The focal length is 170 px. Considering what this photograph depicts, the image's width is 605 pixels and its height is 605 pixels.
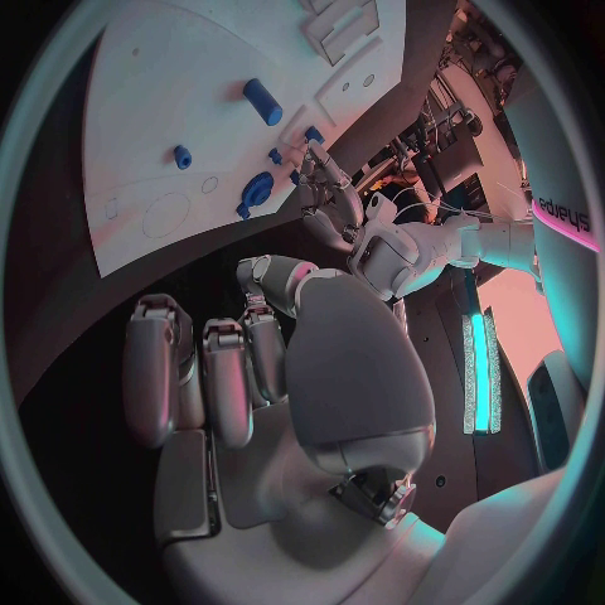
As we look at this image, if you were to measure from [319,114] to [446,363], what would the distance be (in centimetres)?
198.2

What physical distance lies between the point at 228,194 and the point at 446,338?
2213mm

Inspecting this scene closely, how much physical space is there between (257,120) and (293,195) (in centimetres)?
30.6

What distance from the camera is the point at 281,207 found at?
452 millimetres

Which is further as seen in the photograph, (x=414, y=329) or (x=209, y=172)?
(x=414, y=329)

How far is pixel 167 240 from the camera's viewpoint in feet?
0.627

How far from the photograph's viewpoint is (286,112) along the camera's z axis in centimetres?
15.7

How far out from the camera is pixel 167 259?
23.4 centimetres

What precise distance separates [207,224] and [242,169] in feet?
0.317

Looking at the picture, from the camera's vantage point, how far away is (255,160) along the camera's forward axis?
0.661ft

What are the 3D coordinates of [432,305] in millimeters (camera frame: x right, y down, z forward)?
(1892, 39, 1946)

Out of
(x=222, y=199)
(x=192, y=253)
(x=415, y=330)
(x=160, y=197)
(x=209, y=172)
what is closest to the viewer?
(x=160, y=197)

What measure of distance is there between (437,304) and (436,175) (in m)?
1.925

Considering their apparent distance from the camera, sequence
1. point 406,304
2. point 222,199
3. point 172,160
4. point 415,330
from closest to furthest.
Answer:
point 172,160 < point 222,199 < point 415,330 < point 406,304

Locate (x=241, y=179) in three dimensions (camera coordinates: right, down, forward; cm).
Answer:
(-8.3, -14.4, 21.7)

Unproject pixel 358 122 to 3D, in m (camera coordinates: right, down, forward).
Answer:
(0.132, -0.314, 0.279)

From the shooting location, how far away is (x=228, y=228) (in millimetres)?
332

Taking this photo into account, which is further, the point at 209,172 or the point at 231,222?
the point at 231,222

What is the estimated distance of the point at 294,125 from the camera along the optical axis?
177mm

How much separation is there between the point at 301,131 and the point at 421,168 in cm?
137.4

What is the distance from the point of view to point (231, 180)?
0.663ft

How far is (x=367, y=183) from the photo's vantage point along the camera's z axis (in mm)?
1472

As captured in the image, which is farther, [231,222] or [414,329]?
[414,329]
